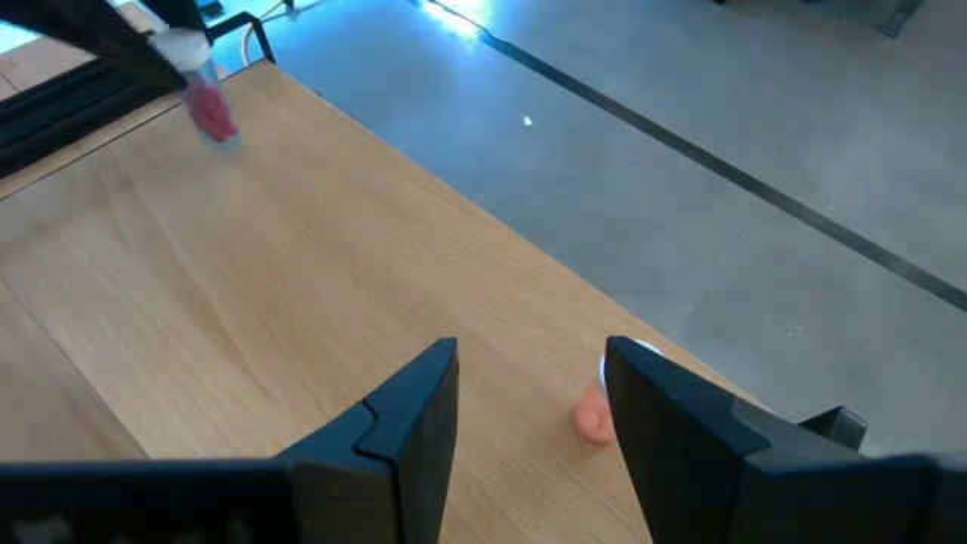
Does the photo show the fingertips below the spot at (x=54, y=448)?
no
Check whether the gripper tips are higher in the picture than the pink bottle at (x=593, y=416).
yes
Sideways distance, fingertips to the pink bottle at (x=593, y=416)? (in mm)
36 mm to the right
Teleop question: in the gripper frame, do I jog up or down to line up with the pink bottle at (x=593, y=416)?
down
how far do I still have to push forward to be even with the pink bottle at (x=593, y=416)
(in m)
0.095 m
